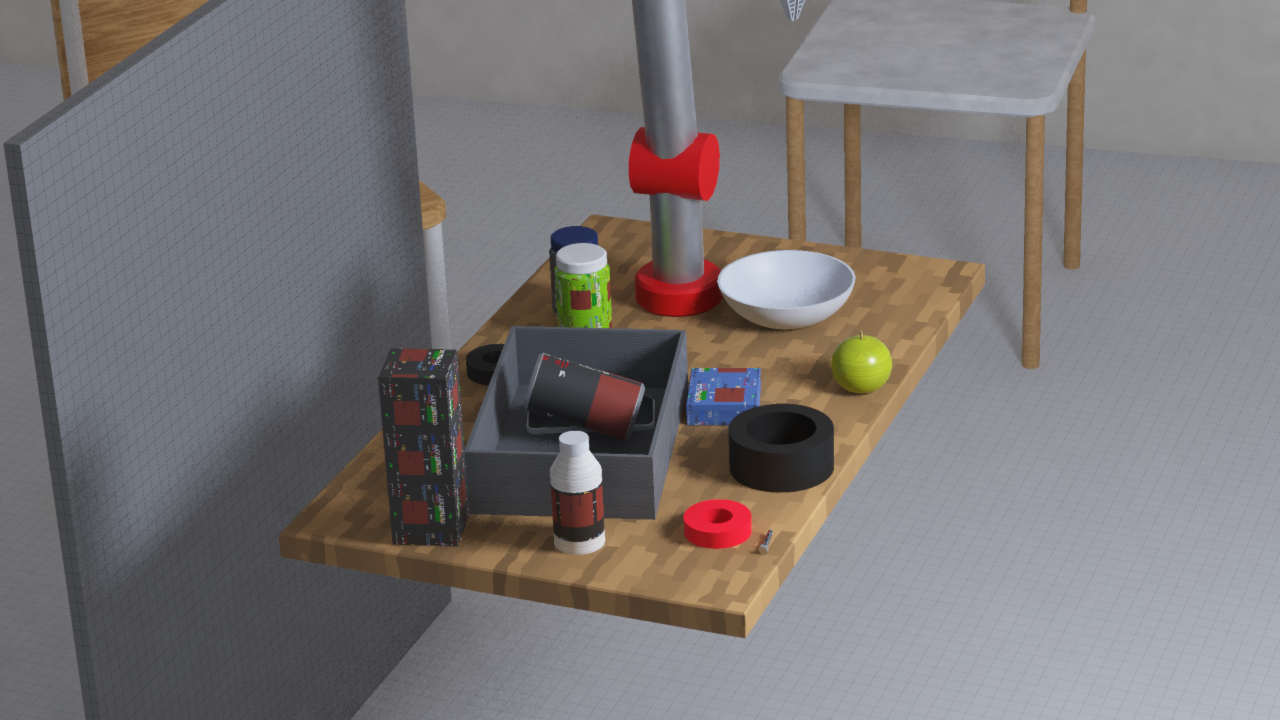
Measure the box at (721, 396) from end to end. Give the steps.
Actual size ≈ 7.9 cm
Endpoints: (688, 396), (759, 396)
Size in pixels = 759 - 688 = 71 px
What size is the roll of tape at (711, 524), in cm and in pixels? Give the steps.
Actual size ≈ 6.9 cm
Endpoints: (684, 524), (751, 524)
Size in pixels = 751 - 684 = 67 px
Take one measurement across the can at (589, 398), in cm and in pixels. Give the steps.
Actual size ≈ 12.1 cm
Endpoints: (531, 380), (637, 413)
Size in pixels = √((637 - 531)² + (413 - 380)²) = 111 px
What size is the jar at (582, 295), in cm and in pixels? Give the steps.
Actual size ≈ 9.8 cm
Endpoints: (580, 243), (584, 327)
Size in pixels = √((584 - 580)² + (327 - 243)²) = 84 px
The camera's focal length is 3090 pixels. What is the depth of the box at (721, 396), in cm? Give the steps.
Depth = focal length · actual size / size in pixels = 3090 · 7.9 / 71 = 343.8 cm
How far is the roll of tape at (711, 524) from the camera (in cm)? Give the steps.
Depth = focal length · actual size / size in pixels = 3090 · 6.9 / 67 = 318.2 cm
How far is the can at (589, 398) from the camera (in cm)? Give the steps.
Depth = focal length · actual size / size in pixels = 3090 · 12.1 / 111 = 336.8 cm
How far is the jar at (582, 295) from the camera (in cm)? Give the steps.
Depth = focal length · actual size / size in pixels = 3090 · 9.8 / 84 = 360.5 cm
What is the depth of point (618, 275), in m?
3.802
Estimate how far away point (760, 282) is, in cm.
372.3
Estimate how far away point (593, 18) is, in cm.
587.6
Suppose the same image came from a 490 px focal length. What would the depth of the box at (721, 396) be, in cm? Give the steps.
Depth = focal length · actual size / size in pixels = 490 · 7.9 / 71 = 54.5 cm
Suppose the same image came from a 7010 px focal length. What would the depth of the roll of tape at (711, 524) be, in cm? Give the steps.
Depth = focal length · actual size / size in pixels = 7010 · 6.9 / 67 = 721.9 cm
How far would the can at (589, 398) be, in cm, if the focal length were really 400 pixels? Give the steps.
Depth = focal length · actual size / size in pixels = 400 · 12.1 / 111 = 43.6 cm
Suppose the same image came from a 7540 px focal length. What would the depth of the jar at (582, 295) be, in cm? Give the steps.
Depth = focal length · actual size / size in pixels = 7540 · 9.8 / 84 = 879.7 cm
